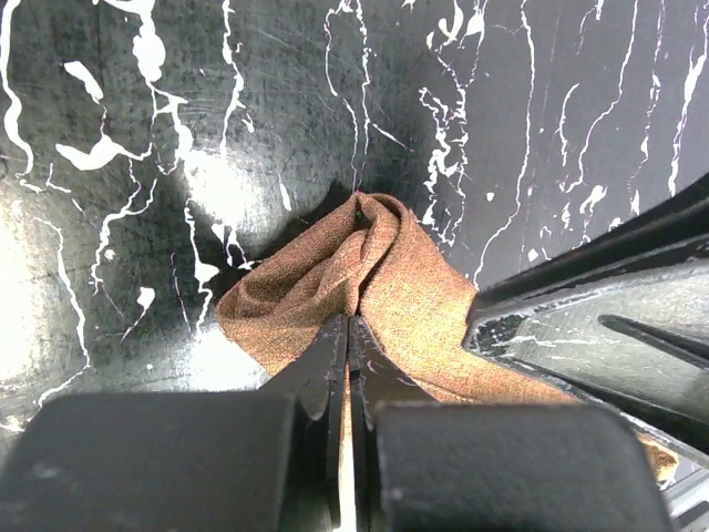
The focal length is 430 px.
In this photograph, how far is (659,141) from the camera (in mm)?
260

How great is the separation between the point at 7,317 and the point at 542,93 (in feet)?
0.759

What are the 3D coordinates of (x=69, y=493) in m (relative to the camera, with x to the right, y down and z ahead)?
(-0.020, 0.015, 0.029)

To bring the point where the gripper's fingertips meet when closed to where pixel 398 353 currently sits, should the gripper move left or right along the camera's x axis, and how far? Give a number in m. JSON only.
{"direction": "right", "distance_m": 0.018}

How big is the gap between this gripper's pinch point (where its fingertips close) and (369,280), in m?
0.017

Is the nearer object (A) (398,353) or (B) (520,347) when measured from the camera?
(B) (520,347)

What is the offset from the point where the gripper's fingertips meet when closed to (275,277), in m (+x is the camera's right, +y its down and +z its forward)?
(-0.027, -0.017, 0.006)

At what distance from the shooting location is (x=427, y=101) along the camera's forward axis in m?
0.177

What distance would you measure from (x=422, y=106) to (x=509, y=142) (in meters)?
0.053

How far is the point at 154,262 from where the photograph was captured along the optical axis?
0.473ft

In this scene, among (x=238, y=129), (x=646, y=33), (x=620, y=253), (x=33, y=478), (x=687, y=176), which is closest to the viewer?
(x=33, y=478)

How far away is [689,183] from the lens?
0.289 m

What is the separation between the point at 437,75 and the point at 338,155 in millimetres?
55

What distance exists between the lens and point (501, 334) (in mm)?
119

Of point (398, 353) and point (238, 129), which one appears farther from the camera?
point (398, 353)

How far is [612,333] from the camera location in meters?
0.110

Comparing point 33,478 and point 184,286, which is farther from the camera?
point 184,286

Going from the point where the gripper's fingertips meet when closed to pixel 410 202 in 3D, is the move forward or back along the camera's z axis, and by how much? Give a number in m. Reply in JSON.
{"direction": "forward", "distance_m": 0.037}

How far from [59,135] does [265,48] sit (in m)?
0.068

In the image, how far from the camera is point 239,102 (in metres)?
0.143

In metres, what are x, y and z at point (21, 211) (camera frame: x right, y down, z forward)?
(-0.097, -0.017, 0.124)

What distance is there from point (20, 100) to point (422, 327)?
0.147 m

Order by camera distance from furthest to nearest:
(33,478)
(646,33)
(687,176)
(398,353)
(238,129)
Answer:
(687,176)
(646,33)
(398,353)
(238,129)
(33,478)

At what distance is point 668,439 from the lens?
110mm

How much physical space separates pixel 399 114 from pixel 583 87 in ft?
0.368

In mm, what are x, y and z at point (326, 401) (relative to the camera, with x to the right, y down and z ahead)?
(-5, 23, 75)

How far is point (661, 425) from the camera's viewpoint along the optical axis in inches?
4.42
